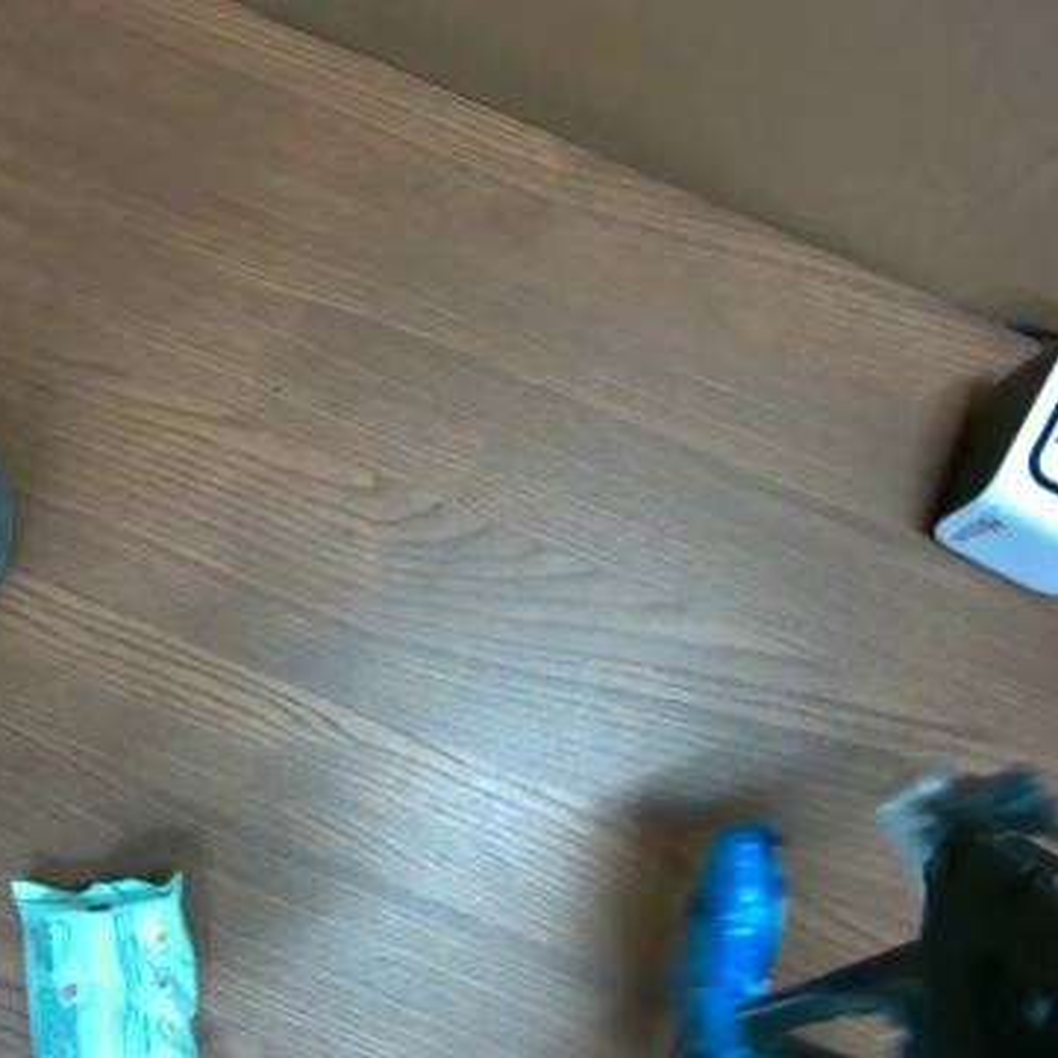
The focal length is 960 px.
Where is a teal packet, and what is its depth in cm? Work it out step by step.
Position in the image: (101, 936)
Endpoints: (27, 972), (195, 966)
Apparent size = sqrt((195 - 27)^2 + (972 - 966)^2) = 168 px
Real size ≈ 7.2 cm
Distance = focal length * real size / apparent size = 960 * 7.2 / 168 = 41.1 cm
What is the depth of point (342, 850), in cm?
46.5
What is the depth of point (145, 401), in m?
0.515
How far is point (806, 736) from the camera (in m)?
0.512
